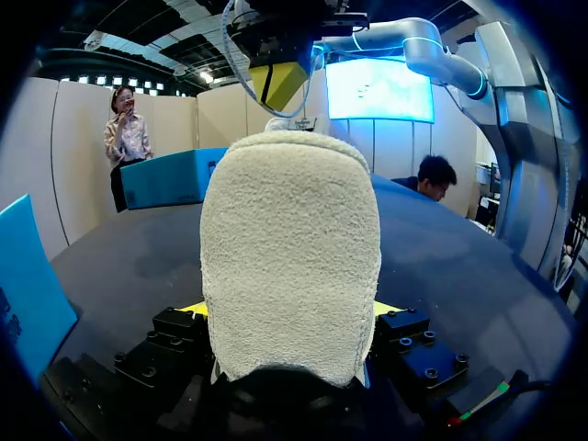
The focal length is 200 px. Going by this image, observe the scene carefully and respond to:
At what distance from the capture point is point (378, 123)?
6.121ft

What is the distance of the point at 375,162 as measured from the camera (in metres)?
2.059

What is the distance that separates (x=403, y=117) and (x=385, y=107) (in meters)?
0.191

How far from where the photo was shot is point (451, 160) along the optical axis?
70.36 inches

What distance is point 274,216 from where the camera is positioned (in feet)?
0.161

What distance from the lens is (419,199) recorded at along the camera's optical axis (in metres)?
0.453

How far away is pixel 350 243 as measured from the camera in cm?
5.1

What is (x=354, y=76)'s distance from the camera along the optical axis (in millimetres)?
1385

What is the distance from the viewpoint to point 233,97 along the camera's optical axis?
211.9cm

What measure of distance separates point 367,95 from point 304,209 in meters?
1.925

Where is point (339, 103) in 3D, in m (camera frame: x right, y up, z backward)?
(0.469, 1.203, -1.611)

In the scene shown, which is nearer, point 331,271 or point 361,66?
point 331,271

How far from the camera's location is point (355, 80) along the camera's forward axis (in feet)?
4.594

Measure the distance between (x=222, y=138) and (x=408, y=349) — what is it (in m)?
2.812

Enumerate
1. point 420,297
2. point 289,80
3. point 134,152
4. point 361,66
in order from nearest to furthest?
point 289,80
point 420,297
point 134,152
point 361,66

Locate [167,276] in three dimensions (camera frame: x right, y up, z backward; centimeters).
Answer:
(-14.3, -5.9, -18.5)

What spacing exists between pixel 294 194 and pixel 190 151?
475 mm

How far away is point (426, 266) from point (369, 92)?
1819 millimetres

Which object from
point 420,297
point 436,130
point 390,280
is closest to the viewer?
point 420,297

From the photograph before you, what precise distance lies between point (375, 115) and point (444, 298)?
5.861ft

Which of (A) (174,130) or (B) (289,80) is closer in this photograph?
(B) (289,80)

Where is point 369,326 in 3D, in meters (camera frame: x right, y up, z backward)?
(0.026, -0.034, -0.055)

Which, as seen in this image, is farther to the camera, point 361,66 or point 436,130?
point 436,130
